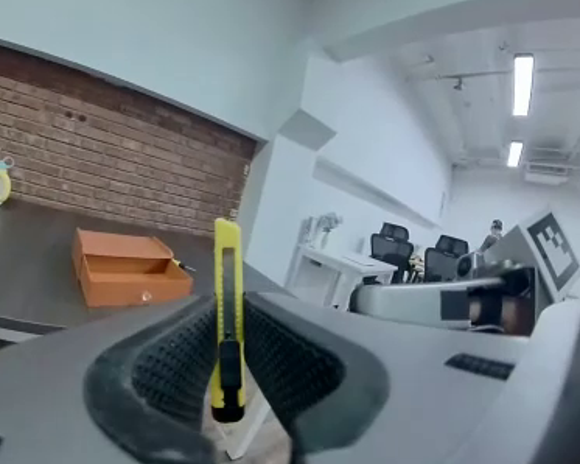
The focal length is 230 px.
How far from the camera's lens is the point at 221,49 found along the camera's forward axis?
1019mm

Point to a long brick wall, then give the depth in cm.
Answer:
(39, 136), 61.8 cm

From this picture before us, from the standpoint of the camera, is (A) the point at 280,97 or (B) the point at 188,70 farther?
(A) the point at 280,97

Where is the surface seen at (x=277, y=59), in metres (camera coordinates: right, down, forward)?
(-0.027, -1.121, 1.300)

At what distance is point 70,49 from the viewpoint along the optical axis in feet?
1.689

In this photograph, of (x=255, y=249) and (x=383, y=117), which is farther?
(x=383, y=117)

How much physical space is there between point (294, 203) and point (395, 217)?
95.59 inches

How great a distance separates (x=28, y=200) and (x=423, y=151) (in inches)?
183.92

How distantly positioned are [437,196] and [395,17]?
4.443 m

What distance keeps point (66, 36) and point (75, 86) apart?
9.84 inches

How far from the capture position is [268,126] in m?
1.377

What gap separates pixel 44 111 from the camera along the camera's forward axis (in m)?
0.595

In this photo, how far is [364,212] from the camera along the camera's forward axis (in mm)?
2771

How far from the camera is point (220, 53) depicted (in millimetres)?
1021

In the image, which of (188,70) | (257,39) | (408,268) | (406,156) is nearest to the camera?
(188,70)

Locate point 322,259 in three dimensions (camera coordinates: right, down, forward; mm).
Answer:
(261, 218, 1946)

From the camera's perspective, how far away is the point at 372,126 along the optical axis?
2.325 metres

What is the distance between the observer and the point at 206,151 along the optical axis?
1.264 meters
